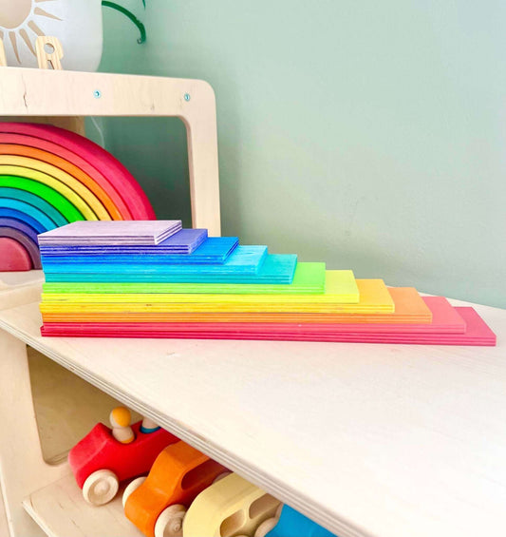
1. Let me know the depth of the stacked rainbow boards at (225, 293). Use meters. Leave out the unit.
0.655
2. Let me know the depth of the pink wooden board at (291, 335). Use meters. Leave out the unit.
0.648
3. Let me know the depth of the purple wooden board at (162, 248). Use meters. Leave out the unit.
0.655
4. Let me know the depth of the turquoise wooden board at (165, 275). Use meters. Leave out the unit.
0.660
5. Let me know the depth of the wooden peg figure at (121, 425). Use meters. Leave out the unit.
0.770
6. Let me know the depth of the yellow wooden board at (243, 302). Use meters. Leave out the unit.
0.651
7. The surface at (475, 384) vs the surface at (146, 280), which is nearer the lens?
surface at (475, 384)
